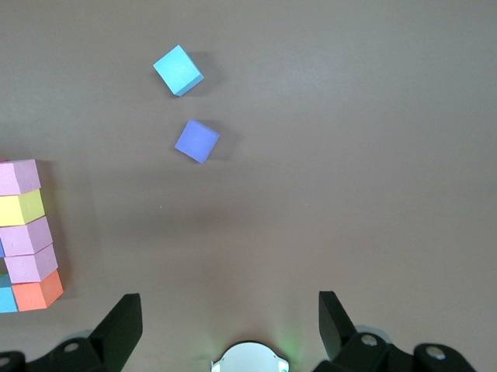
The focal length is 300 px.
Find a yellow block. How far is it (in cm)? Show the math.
Pixel: (19, 209)
Edges: (17, 195), (23, 224)
Size in the image = √((23 − 17)² + (224 − 195)²) = 30 px
Real size ≈ 5.8 cm
Distance = focal length × real size ÷ size in the image = 300 × 5.8 ÷ 30 = 58.0 cm
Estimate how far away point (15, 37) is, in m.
0.568
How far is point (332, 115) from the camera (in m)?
0.599
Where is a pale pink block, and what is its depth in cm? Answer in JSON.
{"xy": [32, 267], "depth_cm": 61.1}
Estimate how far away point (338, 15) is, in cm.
55.7
